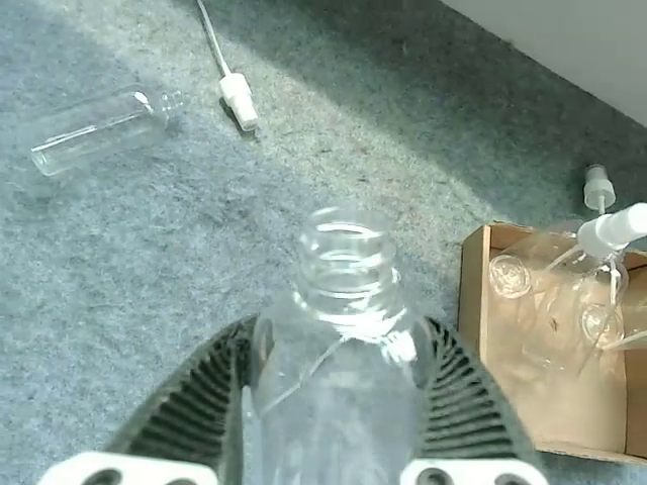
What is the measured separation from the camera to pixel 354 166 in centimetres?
38.2

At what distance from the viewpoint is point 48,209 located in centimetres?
32.9

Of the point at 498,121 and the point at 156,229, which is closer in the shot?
the point at 156,229

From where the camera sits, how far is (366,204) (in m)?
0.374

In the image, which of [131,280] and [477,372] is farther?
[131,280]

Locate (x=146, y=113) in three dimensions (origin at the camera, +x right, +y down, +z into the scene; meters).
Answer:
(-0.151, -0.103, 0.363)

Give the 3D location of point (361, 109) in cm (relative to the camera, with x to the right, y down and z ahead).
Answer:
(2.2, -11.7, 40.0)

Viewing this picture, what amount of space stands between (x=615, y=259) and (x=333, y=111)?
24.9cm

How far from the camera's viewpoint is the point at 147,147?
35.5cm

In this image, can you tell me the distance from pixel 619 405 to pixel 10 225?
475mm

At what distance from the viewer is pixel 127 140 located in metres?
0.354

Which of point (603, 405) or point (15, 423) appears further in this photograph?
point (603, 405)

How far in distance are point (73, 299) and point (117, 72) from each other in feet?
0.608

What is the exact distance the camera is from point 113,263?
32.6cm

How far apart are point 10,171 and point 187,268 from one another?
146mm

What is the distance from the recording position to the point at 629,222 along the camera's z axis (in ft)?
0.821

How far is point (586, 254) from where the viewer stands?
0.287 meters
